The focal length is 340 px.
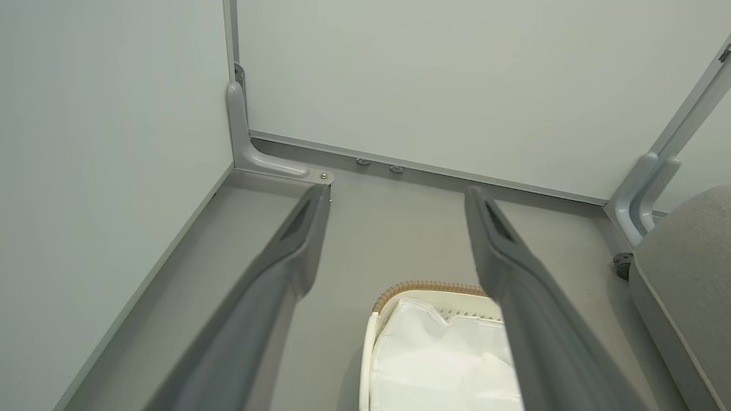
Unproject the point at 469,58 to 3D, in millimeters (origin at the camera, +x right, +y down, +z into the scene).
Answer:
(220, -307, 684)

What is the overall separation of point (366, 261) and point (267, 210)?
0.848ft

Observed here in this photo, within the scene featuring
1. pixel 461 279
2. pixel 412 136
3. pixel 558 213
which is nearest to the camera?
pixel 461 279

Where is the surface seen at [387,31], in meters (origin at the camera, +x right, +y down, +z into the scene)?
(0.046, -0.352, 0.672)

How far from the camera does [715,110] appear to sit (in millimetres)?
680

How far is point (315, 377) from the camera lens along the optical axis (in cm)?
52.2

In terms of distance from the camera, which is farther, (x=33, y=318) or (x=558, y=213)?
(x=558, y=213)

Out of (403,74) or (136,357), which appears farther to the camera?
(403,74)

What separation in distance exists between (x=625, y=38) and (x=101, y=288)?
97.3 cm

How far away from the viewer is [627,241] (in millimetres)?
786

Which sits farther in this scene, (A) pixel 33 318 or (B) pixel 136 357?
(B) pixel 136 357

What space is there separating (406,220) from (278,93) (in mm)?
419

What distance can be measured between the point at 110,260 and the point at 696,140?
1.176 meters

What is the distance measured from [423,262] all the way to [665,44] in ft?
2.206

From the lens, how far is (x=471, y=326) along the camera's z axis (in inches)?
20.69

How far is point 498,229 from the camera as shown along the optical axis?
9.4 centimetres

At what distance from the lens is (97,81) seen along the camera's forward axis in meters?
0.356

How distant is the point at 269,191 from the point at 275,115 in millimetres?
182

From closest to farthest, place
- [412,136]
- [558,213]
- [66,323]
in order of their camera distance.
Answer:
1. [66,323]
2. [412,136]
3. [558,213]

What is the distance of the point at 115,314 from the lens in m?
0.451

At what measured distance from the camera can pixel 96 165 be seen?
379mm

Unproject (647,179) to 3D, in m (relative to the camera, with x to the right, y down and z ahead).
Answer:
(0.724, -0.068, 0.794)

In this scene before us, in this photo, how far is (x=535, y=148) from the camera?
792mm
